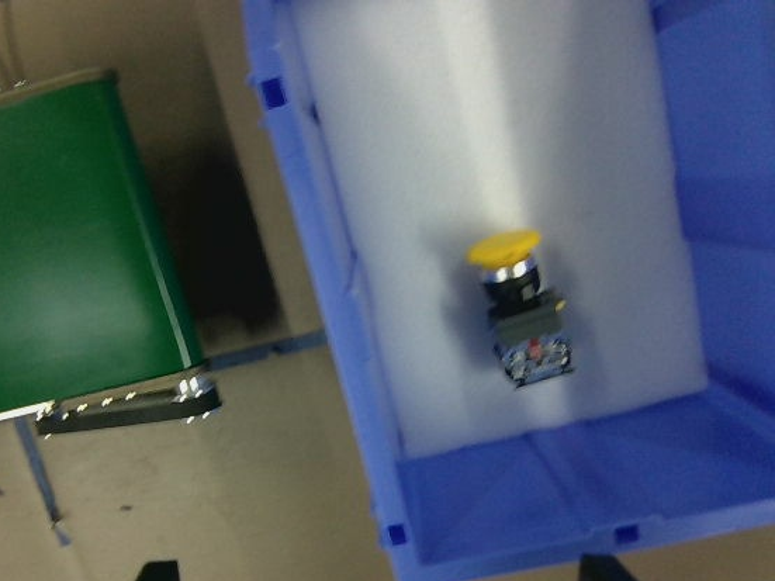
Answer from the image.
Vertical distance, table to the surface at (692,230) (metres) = 0.041
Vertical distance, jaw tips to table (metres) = 0.254
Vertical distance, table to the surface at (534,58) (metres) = 0.030
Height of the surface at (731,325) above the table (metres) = 0.063
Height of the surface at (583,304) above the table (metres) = 0.032
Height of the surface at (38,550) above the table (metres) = 0.000
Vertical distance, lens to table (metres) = 0.395
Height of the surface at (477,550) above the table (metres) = 0.123
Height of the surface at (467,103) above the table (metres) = 0.030
